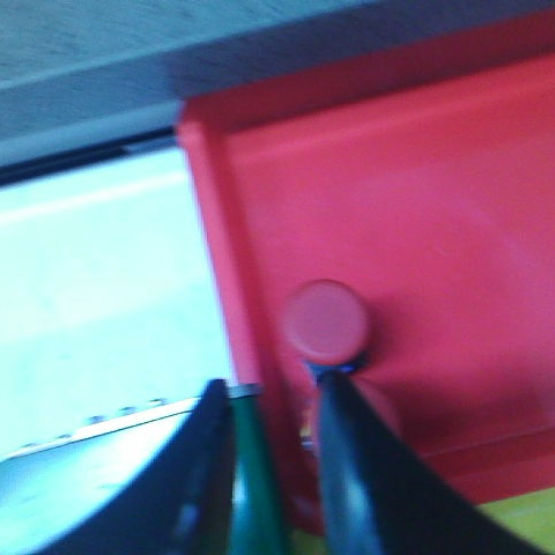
The red plastic tray sits 33.5 centimetres from the camera.
The physical width of the round red plastic button comes out to 3.8 centimetres.
The estimated depth of the round red plastic button from the camera is 24.1 centimetres.
